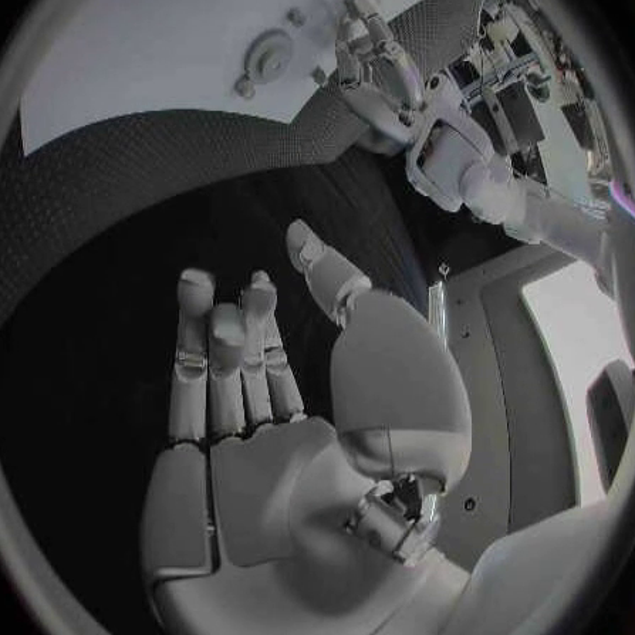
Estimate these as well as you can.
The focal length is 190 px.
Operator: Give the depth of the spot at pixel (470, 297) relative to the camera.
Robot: 249.7 cm.
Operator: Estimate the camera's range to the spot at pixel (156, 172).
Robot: 16.6 cm.
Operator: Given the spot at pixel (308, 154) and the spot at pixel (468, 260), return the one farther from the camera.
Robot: The spot at pixel (468, 260).
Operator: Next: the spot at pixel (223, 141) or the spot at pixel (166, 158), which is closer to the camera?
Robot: The spot at pixel (166, 158).
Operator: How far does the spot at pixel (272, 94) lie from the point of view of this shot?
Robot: 19.8 cm.
